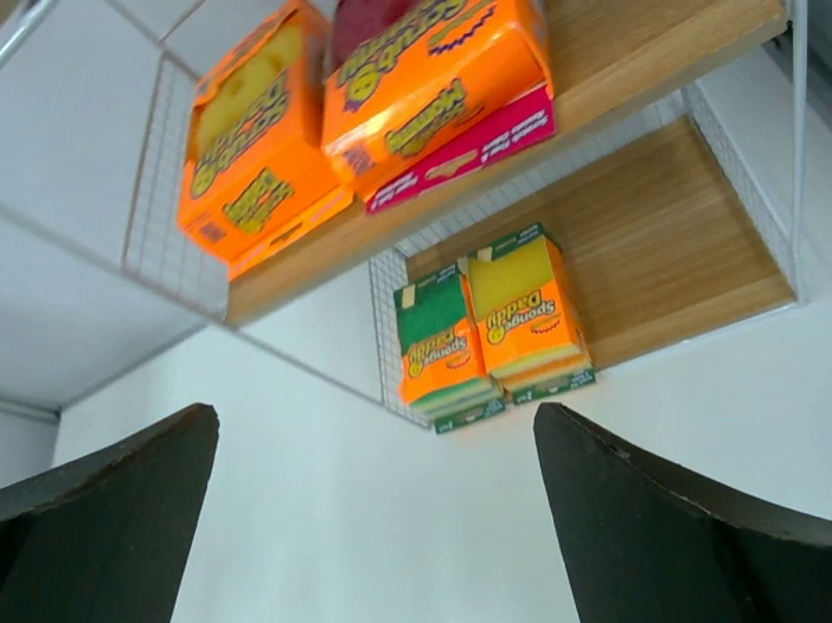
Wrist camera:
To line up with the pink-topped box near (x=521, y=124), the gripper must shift right.
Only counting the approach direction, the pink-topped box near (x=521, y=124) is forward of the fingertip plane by 0.138 metres.
